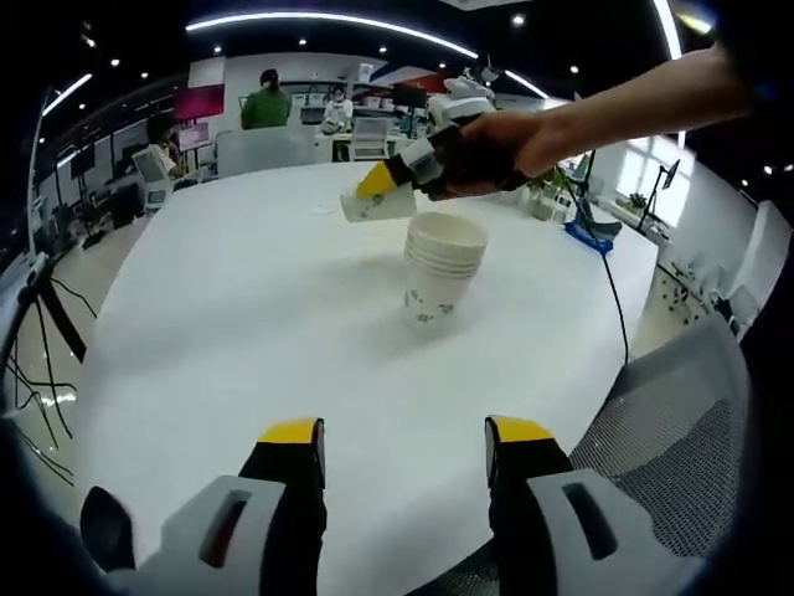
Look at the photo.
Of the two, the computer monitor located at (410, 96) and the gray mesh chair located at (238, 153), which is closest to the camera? The gray mesh chair
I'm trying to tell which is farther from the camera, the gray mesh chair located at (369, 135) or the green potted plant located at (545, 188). The gray mesh chair
